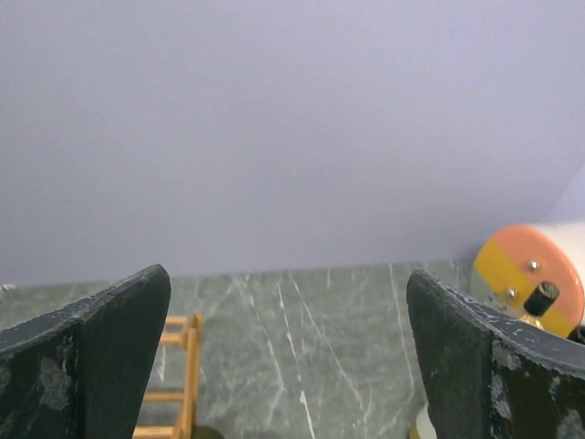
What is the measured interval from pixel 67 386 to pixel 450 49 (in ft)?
2.298

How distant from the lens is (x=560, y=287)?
643 millimetres

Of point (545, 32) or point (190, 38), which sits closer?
point (190, 38)

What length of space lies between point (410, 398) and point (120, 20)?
72.5 centimetres

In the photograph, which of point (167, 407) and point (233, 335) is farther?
point (233, 335)

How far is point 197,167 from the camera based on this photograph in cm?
69.0

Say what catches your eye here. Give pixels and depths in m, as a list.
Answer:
- rack (191, 373): 0.459 m

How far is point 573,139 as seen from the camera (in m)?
0.815

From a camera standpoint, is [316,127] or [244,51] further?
[316,127]

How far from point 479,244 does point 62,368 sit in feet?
3.364

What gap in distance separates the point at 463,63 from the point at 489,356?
0.682 m

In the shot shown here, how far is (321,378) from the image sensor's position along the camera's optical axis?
696mm

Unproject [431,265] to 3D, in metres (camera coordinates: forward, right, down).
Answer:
(0.956, 0.332, 0.109)

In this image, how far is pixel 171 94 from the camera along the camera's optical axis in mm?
605

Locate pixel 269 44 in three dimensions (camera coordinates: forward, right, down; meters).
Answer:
(0.583, -0.032, -0.249)

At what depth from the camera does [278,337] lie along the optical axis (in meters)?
0.750

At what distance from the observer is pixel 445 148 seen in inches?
30.11

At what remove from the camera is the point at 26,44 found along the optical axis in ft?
1.726
